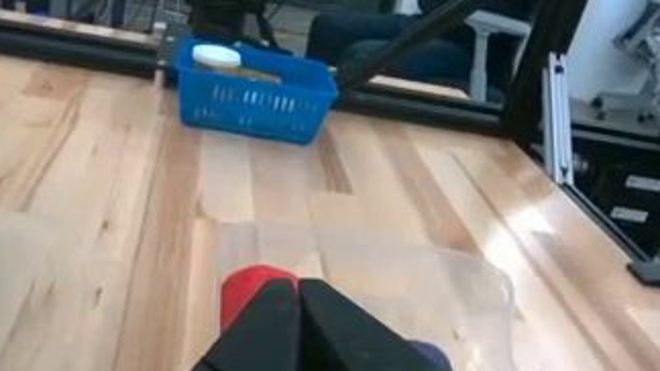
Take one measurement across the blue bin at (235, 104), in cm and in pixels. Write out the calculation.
Real span ≈ 14.2 cm
Edges: (181, 79), (331, 105)
Span in the image = √((331 - 181)² + (105 - 79)²) = 152 px
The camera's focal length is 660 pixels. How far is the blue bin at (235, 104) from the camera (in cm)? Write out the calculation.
Depth = focal length · real span / span in the image = 660 · 14.2 / 152 = 61.7 cm
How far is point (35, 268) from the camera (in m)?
0.384
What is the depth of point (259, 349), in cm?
7.8
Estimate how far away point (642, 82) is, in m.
4.964
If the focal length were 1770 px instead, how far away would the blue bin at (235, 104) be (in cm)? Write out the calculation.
Depth = focal length · real span / span in the image = 1770 · 14.2 / 152 = 165.4 cm
